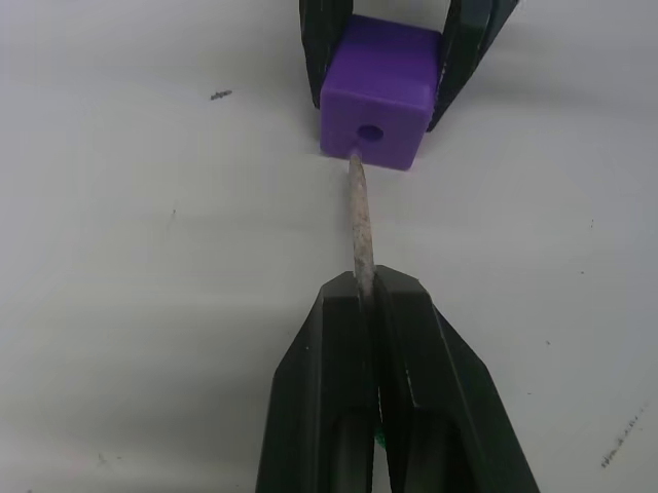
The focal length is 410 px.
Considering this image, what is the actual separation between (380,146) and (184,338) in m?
0.07

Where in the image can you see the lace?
(360, 225)

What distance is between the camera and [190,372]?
0.10m

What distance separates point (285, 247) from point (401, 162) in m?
0.04

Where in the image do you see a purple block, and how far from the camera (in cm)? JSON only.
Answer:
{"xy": [377, 91], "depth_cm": 10.3}

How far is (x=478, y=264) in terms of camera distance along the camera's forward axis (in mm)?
110

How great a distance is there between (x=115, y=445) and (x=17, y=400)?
0.096ft

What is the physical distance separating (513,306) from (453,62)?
0.07m

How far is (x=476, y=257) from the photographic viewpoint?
4.35 inches

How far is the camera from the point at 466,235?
113 millimetres

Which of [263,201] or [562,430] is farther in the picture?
[263,201]

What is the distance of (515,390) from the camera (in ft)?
0.32

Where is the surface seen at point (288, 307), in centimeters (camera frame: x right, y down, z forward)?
(-1.1, 1.6, 10.7)

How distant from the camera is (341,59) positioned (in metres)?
0.11

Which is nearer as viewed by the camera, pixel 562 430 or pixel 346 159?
pixel 562 430

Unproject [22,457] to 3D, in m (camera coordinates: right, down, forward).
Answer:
(-0.075, 0.052, 0.097)

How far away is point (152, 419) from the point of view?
9.9 cm

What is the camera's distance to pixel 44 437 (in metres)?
0.10

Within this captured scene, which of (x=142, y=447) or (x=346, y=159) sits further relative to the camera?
(x=346, y=159)
